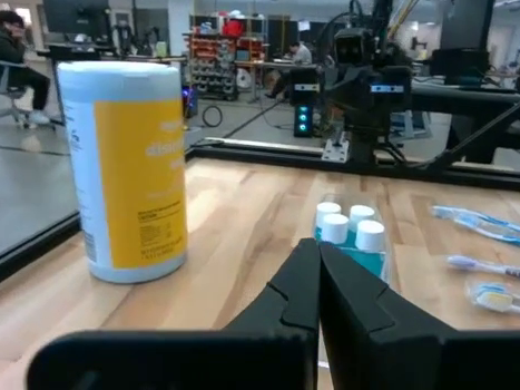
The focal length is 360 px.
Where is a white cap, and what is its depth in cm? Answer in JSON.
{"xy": [371, 228], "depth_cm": 31.5}
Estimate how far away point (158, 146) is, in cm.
34.3
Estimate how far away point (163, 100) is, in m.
0.33
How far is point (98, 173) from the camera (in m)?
0.34
